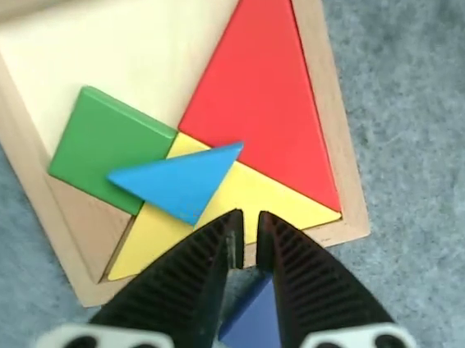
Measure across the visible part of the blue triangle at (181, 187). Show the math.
Real span ≈ 2.5 cm
Edges: (174, 157), (190, 224)
Apparent span = sqrt((190 - 174)^2 + (224 - 157)^2) = 69 px
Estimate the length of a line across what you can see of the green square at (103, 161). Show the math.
Real span ≈ 3.6 cm
Edges: (88, 193), (131, 108)
Apparent span = sqrt((131 - 88)^2 + (193 - 108)^2) = 95 px
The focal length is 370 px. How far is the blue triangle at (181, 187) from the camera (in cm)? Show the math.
Depth = focal length * real span / apparent span = 370 * 2.5 / 69 = 13.4 cm
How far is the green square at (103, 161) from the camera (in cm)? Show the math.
Depth = focal length * real span / apparent span = 370 * 3.6 / 95 = 14.0 cm
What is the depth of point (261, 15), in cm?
12.0
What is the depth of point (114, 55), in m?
0.130
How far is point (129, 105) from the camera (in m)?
0.135
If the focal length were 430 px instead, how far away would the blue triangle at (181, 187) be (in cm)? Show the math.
Depth = focal length * real span / apparent span = 430 * 2.5 / 69 = 15.6 cm
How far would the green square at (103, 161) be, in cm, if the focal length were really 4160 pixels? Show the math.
Depth = focal length * real span / apparent span = 4160 * 3.6 / 95 = 157.6 cm
